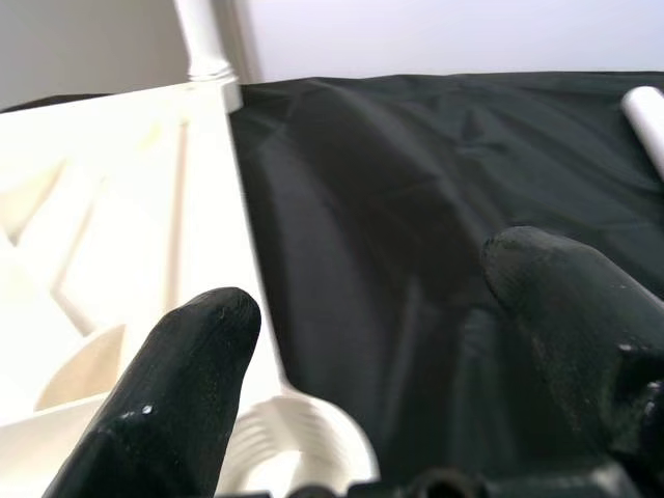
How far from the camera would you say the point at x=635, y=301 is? Roughly 6.3 centimetres.
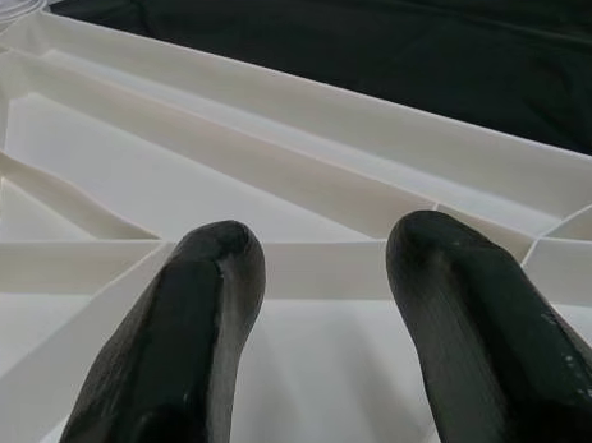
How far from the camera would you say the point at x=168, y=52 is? Roughly 27.5 centimetres.
